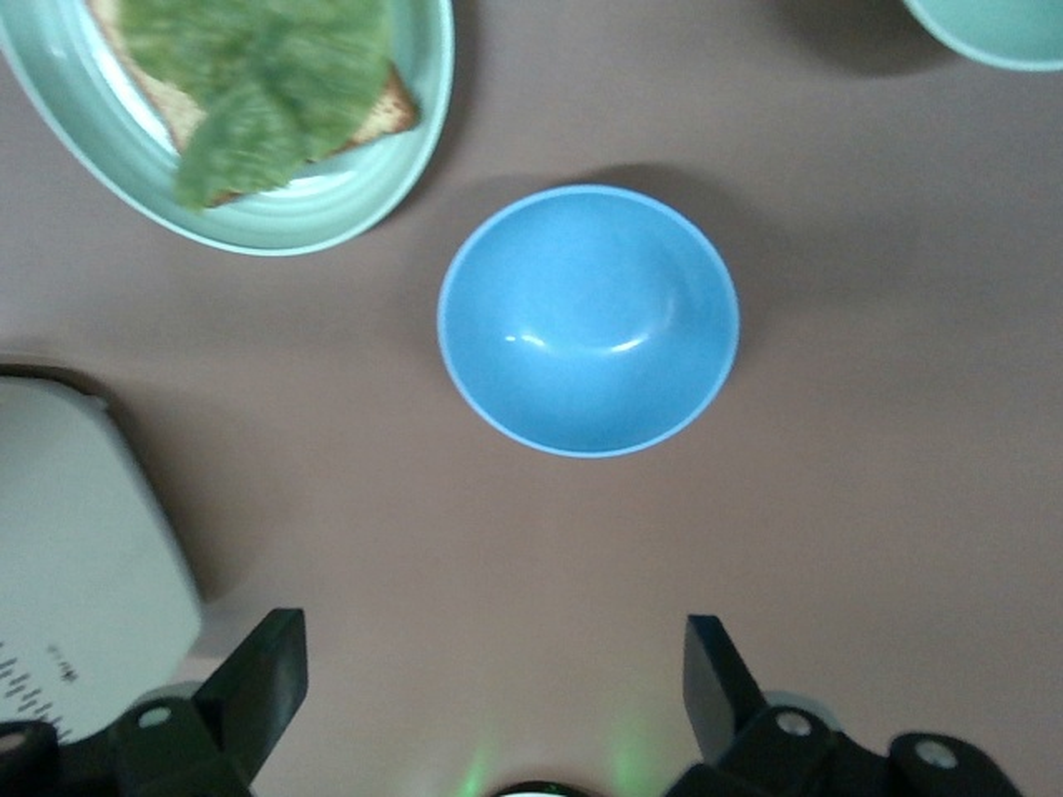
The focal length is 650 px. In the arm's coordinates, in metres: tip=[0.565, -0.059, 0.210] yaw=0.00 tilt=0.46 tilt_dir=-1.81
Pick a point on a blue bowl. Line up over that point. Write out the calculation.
Blue bowl: at (588, 306)
Spot straight below the gripper: (559, 331)
Error right in the picture ≈ 0.015 m
Error up in the picture ≈ 0.015 m
Picture right, in the arm's axes = (cos(yaw), sin(yaw)) = (cos(0.00), sin(0.00)) = (1.000, 0.000)
Picture up, in the arm's axes = (-sin(yaw), cos(yaw)) = (0.000, 1.000)
Move = error right · picture right + error up · picture up = 0.015 · (1.000, 0.000) + 0.015 · (0.000, 1.000) = (0.015, 0.015) m
Target = tip + move = (0.565, -0.059) + (0.015, 0.015) = (0.580, -0.044) m
Length of the move = √(0.015² + 0.015²) = 0.021 m
Lined up before moving (within 0.02 m)? 0.021 ≥ 0.02, so no
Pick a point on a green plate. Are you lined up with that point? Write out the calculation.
Green plate: at (68, 70)
Spot straight below the gripper: (559, 331)
Error right in the picture ≈ -0.223 m
Error up in the picture ≈ 0.124 m
Picture right, in the arm's axes = (cos(yaw), sin(yaw)) = (cos(0.00), sin(0.00)) = (1.000, 0.000)
Picture up, in the arm's axes = (-sin(yaw), cos(yaw)) = (0.000, 1.000)
Move = error right · picture right + error up · picture up = -0.223 · (1.000, 0.000) + 0.124 · (0.000, 1.000) = (-0.223, 0.124) m
Target = tip + move = (0.565, -0.059) + (-0.223, 0.124) = (0.342, 0.065) m
Length of the move = √((-0.223)² + 0.124²) = 0.255 m
Lined up (within 0.02 m)? 0.255 ≥ 0.02, so no
